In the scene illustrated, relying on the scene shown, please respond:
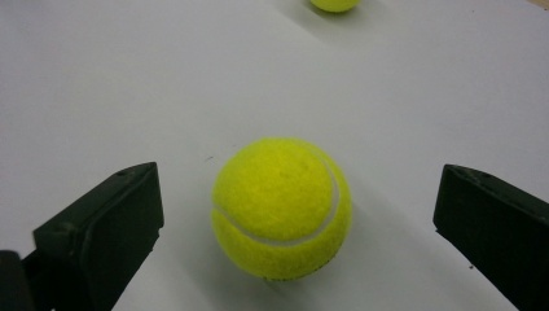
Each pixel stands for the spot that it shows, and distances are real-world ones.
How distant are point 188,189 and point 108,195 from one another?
0.343ft

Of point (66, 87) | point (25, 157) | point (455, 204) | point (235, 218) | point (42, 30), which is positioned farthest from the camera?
point (42, 30)

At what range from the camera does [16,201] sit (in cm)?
16.0

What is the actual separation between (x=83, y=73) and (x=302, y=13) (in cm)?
19.7

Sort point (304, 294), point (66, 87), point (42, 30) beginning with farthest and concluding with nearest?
1. point (42, 30)
2. point (66, 87)
3. point (304, 294)

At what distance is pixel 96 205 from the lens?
0.208 feet

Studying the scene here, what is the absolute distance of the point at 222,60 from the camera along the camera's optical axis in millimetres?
230

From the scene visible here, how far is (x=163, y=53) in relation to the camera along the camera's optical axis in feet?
0.754

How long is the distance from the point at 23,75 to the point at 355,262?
265mm

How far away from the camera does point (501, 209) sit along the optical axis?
0.069 metres

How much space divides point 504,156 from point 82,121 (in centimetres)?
29.9

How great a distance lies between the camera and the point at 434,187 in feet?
0.608

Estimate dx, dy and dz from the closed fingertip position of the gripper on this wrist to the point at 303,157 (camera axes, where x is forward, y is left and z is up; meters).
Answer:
(0.001, -0.003, 0.008)

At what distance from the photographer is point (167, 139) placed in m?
0.189

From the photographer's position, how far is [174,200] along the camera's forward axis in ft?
0.550

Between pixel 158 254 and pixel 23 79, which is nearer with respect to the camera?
pixel 158 254

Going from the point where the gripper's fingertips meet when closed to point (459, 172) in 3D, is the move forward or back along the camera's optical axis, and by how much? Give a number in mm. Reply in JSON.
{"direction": "back", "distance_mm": 30}

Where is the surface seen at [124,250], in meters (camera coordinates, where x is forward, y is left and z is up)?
(0.068, 0.036, -0.023)

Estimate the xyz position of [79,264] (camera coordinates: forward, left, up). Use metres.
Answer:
(0.055, 0.038, -0.022)

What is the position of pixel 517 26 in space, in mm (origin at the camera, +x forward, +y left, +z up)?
(280, -245, 130)

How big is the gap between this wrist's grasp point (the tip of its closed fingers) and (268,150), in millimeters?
15

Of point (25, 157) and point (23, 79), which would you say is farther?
point (23, 79)

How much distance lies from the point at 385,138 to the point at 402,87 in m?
0.056

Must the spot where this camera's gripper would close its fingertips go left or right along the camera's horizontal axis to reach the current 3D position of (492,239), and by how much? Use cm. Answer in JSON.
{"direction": "right", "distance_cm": 4.7}

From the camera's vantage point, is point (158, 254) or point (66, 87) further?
point (66, 87)

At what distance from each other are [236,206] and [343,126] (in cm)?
12.4

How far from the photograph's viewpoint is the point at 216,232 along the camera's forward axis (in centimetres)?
12.1
